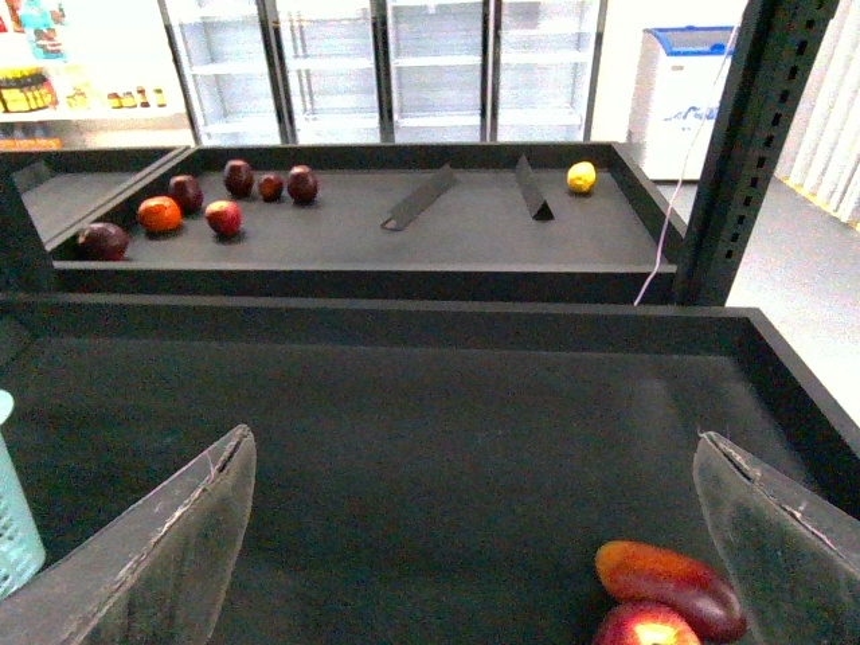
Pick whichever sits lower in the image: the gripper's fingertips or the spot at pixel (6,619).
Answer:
the spot at pixel (6,619)
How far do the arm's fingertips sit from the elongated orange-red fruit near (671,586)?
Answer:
17.0 inches
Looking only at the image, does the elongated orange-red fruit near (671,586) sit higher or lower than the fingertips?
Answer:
lower
